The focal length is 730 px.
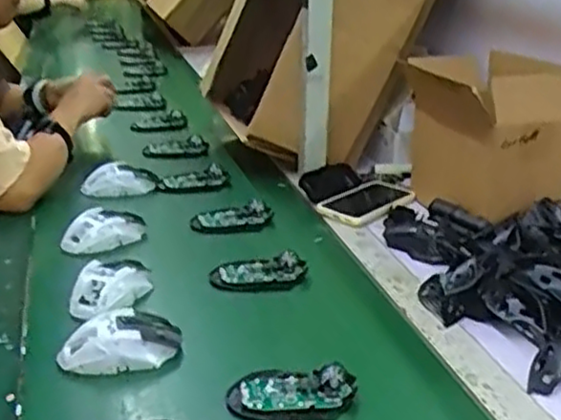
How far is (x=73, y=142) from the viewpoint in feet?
3.87

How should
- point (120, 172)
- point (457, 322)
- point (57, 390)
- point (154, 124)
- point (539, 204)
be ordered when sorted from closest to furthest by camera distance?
point (57, 390)
point (457, 322)
point (539, 204)
point (120, 172)
point (154, 124)

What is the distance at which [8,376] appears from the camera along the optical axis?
2.289 feet

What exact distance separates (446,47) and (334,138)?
9.59 inches

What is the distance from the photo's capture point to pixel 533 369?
70.7 centimetres

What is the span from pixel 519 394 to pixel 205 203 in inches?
22.91

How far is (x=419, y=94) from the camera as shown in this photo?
1082 mm

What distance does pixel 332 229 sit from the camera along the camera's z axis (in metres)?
1.03

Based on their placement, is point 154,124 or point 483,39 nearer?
point 483,39

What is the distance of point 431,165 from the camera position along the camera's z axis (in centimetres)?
108.7

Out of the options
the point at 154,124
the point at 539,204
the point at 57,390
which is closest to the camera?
the point at 57,390

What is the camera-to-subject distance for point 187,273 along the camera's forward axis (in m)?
0.90

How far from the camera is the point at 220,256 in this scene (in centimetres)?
96.9

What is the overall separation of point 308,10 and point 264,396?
0.64 m

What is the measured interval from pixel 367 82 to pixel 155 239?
1.431 ft

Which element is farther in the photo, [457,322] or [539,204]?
[539,204]

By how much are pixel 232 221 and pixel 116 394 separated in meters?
0.40

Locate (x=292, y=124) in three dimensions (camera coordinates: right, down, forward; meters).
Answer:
(0.021, -0.143, 1.217)

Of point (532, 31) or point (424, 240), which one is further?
point (532, 31)

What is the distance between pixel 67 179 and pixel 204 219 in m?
0.31

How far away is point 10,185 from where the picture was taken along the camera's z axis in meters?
1.07

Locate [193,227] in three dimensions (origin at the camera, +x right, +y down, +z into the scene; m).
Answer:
(-0.123, 0.025, 1.033)

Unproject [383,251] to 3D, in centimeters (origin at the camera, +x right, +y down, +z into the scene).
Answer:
(13.9, 5.6, 97.3)
